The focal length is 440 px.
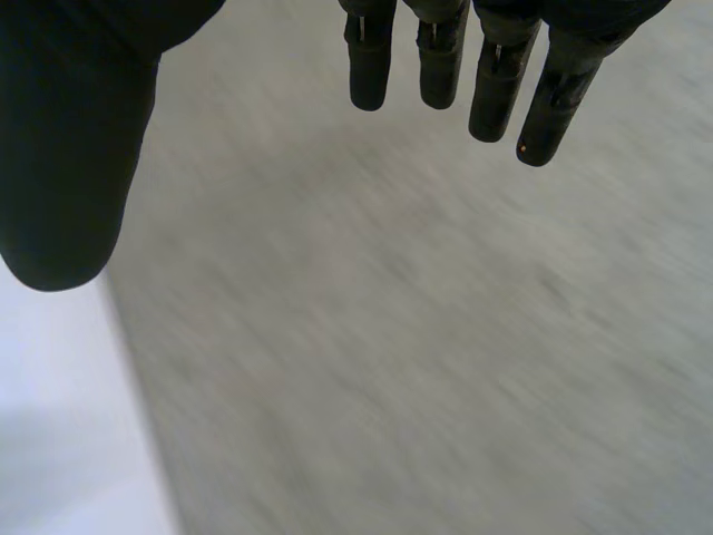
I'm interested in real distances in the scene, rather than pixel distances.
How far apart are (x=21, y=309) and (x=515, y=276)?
0.569 m

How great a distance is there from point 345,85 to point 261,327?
0.381 m

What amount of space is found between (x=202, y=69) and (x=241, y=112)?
104mm

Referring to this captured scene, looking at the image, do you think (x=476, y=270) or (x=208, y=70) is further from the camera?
(x=208, y=70)

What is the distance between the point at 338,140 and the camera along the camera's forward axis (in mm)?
646

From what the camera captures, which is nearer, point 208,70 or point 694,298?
point 694,298

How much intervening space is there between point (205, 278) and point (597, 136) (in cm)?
59.0

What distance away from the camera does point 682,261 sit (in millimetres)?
573

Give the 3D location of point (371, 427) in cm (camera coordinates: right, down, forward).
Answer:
(2.4, 20.7, 55.6)

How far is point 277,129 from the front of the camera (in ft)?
2.156

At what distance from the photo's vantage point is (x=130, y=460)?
1.658ft

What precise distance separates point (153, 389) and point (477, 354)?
43.3 cm

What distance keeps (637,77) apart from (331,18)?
1.537 ft

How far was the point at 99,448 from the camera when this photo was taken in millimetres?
464

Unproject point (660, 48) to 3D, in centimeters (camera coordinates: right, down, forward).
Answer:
(45.3, -31.7, 64.0)

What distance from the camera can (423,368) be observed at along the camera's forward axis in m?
0.567

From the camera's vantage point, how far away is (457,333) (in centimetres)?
57.4

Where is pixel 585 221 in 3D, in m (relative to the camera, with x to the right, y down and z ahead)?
(0.316, -0.058, 0.594)

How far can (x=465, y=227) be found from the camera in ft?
1.980

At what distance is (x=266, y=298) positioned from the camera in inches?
23.72
